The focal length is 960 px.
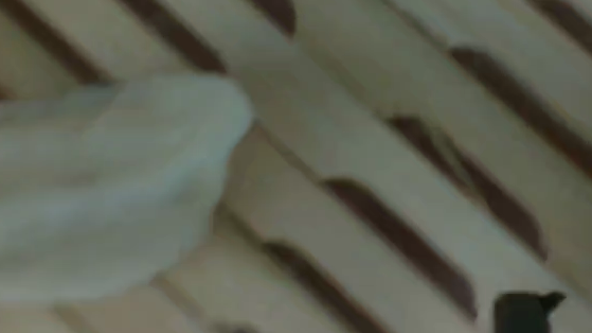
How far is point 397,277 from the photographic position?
0.156 m

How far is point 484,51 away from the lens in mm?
154

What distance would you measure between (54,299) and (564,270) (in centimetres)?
8.2

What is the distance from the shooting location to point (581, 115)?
0.495 feet

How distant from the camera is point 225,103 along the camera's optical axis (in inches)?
5.93

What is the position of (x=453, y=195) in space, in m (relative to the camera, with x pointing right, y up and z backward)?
(0.026, -0.005, -0.154)

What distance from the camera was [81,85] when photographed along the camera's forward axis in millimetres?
163

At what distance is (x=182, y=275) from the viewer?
163 millimetres

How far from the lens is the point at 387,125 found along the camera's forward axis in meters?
0.156

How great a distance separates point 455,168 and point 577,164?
0.064 feet

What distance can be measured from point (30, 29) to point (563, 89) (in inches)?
3.53

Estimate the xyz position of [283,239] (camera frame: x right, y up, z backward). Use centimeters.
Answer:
(-0.2, -1.2, -16.0)

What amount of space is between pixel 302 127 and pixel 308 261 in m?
0.022

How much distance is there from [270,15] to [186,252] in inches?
1.64

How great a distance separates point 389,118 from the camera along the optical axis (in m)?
0.156

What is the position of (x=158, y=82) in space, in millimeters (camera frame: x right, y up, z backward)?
(-22, 14, -155)

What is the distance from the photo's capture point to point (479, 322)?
6.03 inches

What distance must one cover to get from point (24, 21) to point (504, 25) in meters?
0.081
